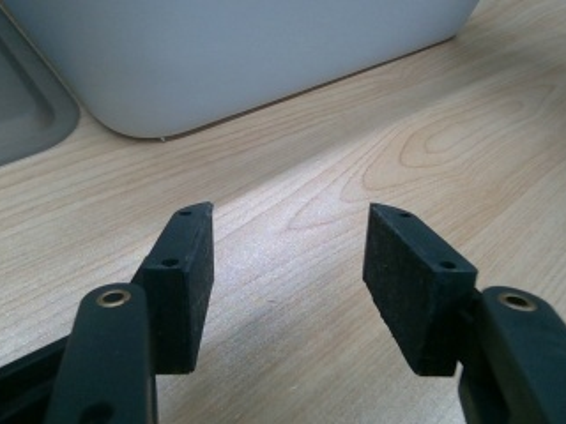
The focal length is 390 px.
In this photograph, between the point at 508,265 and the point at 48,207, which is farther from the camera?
the point at 508,265

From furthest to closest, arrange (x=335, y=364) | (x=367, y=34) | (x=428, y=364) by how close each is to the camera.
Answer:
(x=367, y=34) → (x=335, y=364) → (x=428, y=364)

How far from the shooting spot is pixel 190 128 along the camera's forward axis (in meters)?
0.176

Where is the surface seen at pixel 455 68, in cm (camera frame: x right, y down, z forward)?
(12.0, -10.1, 27.9)

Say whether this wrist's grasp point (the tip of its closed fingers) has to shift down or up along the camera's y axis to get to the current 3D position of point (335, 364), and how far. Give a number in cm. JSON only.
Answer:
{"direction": "down", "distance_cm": 4.0}

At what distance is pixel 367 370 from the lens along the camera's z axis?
4.83 inches

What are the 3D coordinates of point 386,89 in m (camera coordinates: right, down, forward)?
(0.063, -0.076, 0.241)

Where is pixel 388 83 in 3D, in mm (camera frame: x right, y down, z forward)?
(65, -80, 246)

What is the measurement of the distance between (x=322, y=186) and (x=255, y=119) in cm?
5.3

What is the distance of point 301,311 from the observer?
0.131 meters

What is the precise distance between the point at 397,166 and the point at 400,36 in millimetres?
103

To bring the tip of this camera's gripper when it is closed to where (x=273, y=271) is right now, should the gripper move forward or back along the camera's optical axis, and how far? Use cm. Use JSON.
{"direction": "forward", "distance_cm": 2.5}

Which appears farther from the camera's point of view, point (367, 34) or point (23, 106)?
point (367, 34)

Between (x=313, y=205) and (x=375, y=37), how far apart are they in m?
0.123

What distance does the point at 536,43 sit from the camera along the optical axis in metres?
0.339

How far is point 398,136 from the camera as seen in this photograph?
210mm

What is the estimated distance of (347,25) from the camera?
200 millimetres

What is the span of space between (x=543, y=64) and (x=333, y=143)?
226mm

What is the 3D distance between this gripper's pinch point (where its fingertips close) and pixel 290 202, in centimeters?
5.0

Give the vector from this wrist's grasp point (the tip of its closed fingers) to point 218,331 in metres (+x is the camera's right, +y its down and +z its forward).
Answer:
(-0.021, 0.030, 0.006)

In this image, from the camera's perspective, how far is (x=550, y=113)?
26.0 cm

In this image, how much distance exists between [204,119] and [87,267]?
85mm

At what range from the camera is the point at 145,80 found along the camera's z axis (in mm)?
143

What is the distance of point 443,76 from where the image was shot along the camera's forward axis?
0.266 metres

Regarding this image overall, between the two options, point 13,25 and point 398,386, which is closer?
point 398,386

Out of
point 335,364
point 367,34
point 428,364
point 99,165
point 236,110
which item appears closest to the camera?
point 428,364

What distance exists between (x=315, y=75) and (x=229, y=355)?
15.5cm
